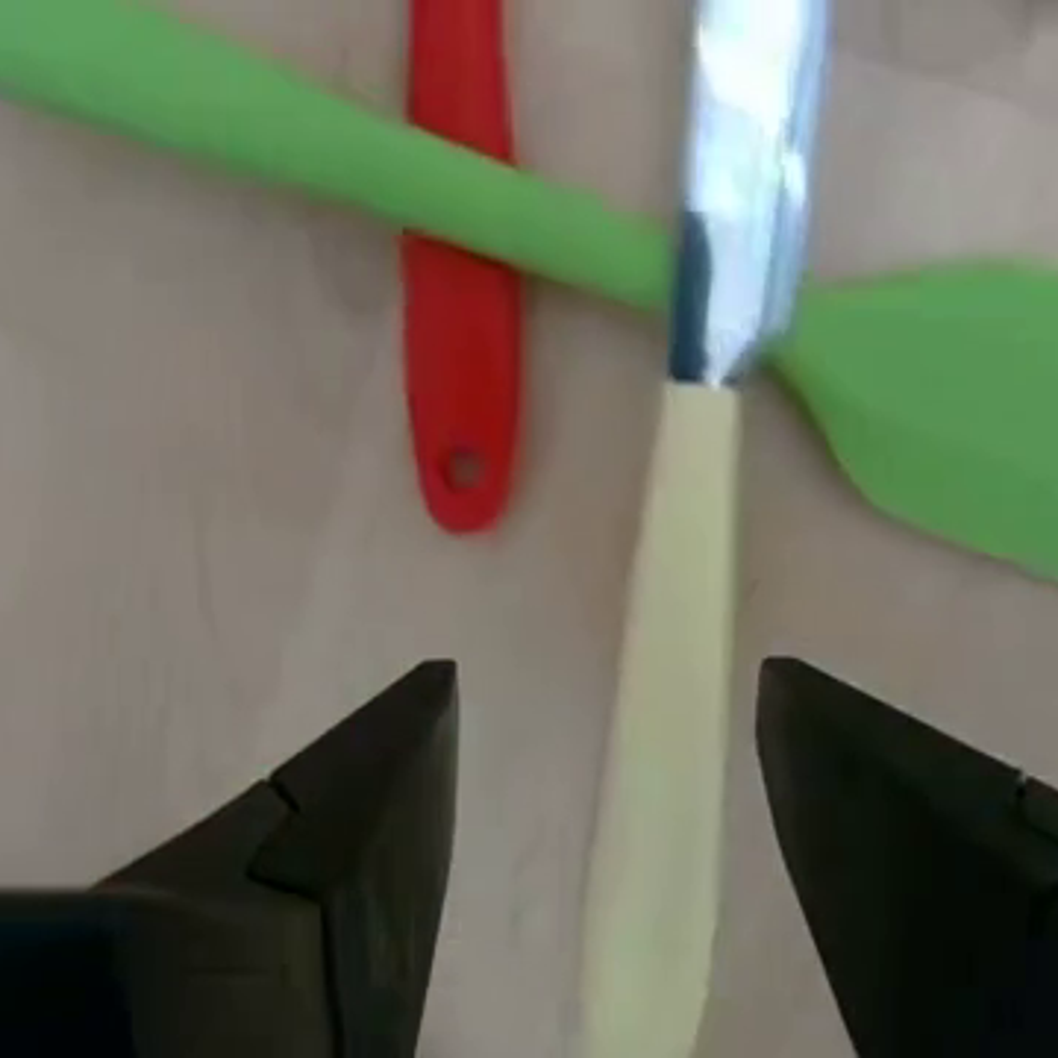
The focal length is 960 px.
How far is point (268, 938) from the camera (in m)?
0.050
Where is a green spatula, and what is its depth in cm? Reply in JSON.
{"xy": [1053, 427], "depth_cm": 14.0}
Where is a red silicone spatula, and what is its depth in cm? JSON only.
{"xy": [459, 289], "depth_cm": 13.9}
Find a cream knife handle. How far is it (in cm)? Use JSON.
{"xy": [662, 780], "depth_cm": 15.5}
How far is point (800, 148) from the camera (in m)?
0.137
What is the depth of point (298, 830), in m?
0.066
